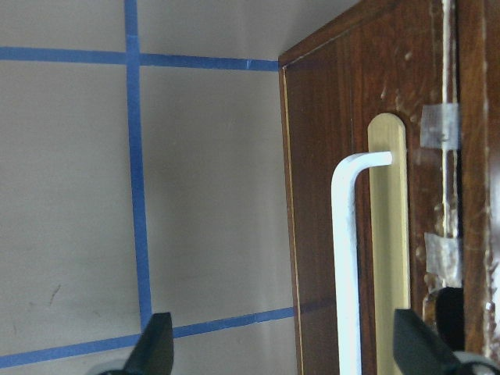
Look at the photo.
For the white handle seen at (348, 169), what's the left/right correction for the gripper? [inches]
Around 1.5 inches right.
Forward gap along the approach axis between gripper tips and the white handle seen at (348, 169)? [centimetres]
4.0 centimetres forward.
